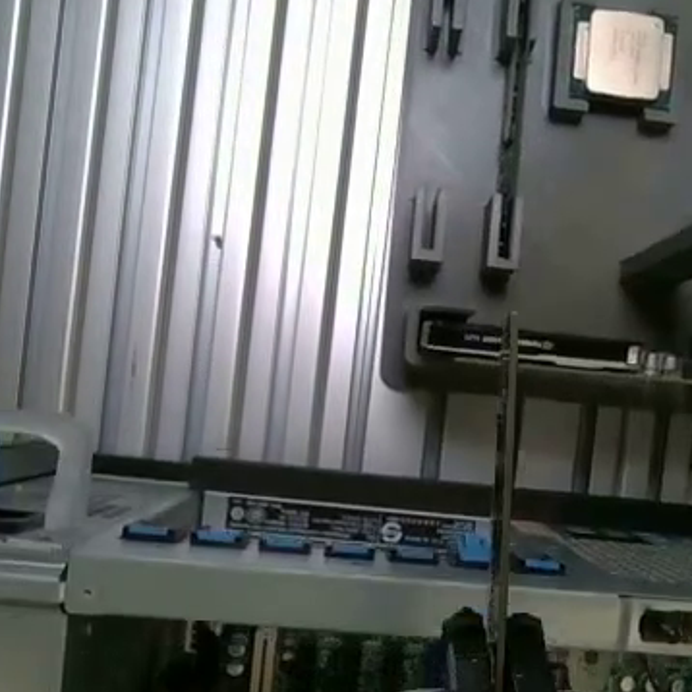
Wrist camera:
Operator: I need the width of the square silver processor seen at 623,47. Measure in centimetres. No need to be exact.
Robot: ~5 centimetres
